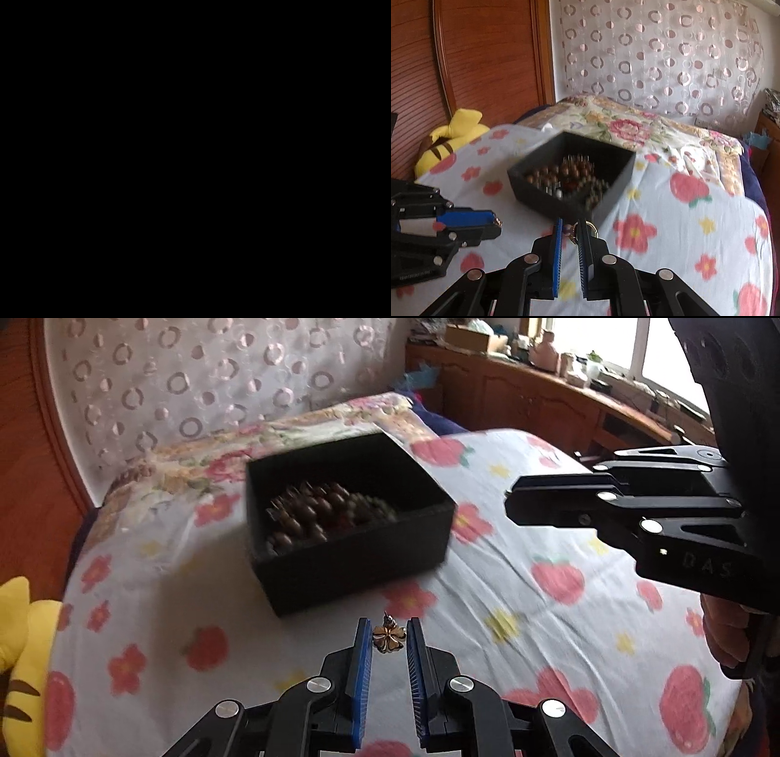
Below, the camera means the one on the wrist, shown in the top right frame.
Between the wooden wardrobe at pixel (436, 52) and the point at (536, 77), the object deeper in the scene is the point at (536, 77).
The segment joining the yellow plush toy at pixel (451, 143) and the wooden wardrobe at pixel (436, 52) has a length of 46 centimeters.
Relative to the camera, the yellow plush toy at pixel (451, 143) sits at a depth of 58 centimeters.
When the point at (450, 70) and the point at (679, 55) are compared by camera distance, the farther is the point at (679, 55).
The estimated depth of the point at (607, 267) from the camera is 7 centimeters.
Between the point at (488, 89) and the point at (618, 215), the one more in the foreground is the point at (618, 215).
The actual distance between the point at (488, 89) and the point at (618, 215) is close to 99 centimeters.
